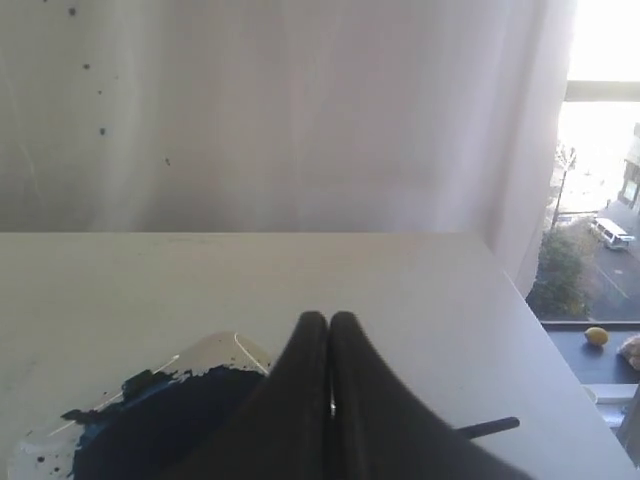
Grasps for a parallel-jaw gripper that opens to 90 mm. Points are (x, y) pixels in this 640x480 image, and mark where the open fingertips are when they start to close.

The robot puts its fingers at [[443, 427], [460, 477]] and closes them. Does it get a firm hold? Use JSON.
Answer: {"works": false, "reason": "slips"}

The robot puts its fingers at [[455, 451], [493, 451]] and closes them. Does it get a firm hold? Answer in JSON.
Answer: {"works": false, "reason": "finger_hits_object"}

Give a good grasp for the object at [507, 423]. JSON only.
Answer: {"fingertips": [[463, 454], [518, 443]]}

